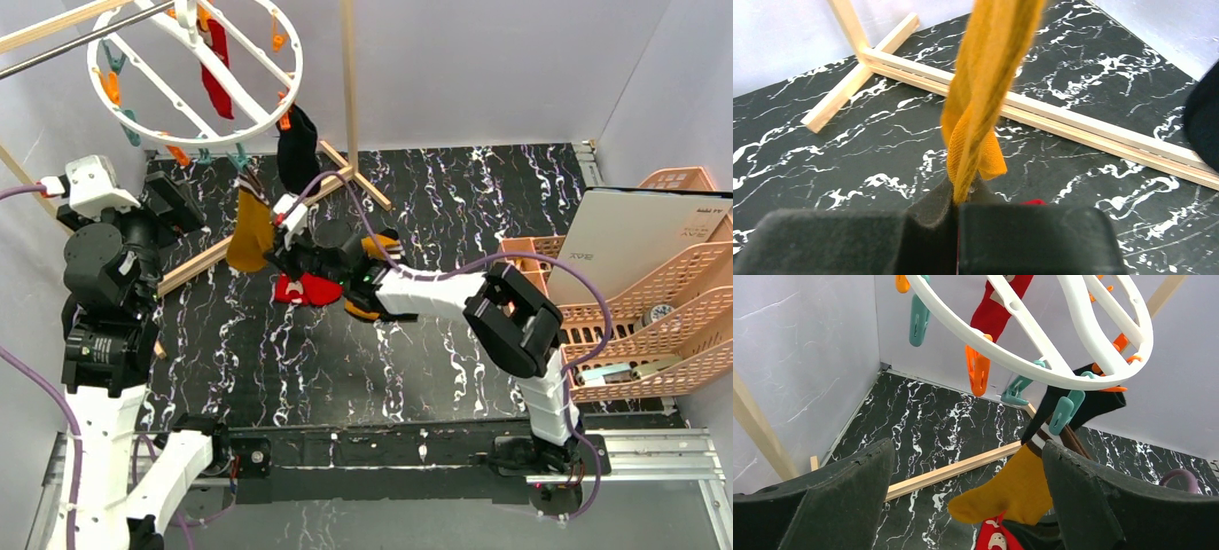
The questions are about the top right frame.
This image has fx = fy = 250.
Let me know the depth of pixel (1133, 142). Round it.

0.29 metres

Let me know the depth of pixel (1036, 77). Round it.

0.40 metres

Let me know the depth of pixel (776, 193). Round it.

0.31 metres

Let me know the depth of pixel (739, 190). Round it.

0.31 metres

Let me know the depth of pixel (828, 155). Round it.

0.34 metres

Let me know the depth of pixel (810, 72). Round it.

0.42 metres

